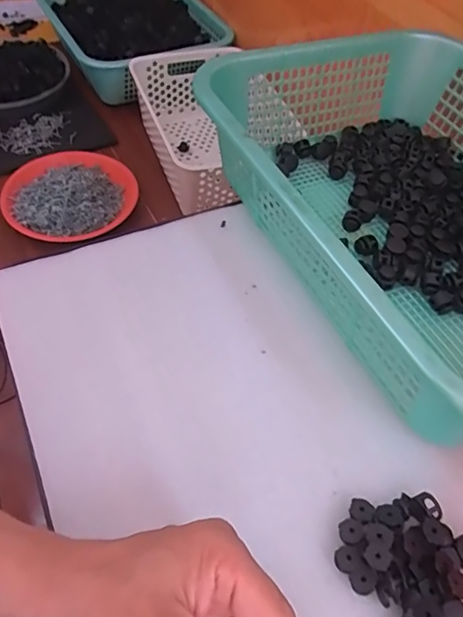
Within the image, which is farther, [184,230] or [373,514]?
[184,230]

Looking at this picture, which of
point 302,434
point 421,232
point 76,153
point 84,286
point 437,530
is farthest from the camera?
point 76,153

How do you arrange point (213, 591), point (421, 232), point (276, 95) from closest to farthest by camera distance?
point (213, 591)
point (421, 232)
point (276, 95)

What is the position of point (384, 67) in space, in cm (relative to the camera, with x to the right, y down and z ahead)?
(16.5, -26.0, 53.7)

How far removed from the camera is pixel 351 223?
446 mm

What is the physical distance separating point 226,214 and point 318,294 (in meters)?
0.13

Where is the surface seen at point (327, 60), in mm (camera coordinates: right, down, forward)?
(96, -248, 497)

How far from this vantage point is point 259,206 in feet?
1.39

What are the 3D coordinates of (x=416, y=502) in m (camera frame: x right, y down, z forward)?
(0.111, 0.116, 0.309)

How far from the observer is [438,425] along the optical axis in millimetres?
322

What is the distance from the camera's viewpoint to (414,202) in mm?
469

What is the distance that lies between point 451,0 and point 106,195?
1.662 ft

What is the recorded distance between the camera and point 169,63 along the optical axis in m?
0.88

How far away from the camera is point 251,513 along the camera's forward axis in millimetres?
325

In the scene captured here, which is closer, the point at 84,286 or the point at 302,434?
the point at 302,434

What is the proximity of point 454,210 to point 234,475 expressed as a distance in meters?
0.31

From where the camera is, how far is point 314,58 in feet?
1.60

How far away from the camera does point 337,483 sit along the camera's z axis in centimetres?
32.2

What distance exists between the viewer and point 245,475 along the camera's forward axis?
1.116 ft

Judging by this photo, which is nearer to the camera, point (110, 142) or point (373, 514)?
point (373, 514)

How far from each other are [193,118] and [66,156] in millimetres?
268

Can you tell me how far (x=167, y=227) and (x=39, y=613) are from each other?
0.30 m

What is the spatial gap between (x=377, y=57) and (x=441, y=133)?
0.11m
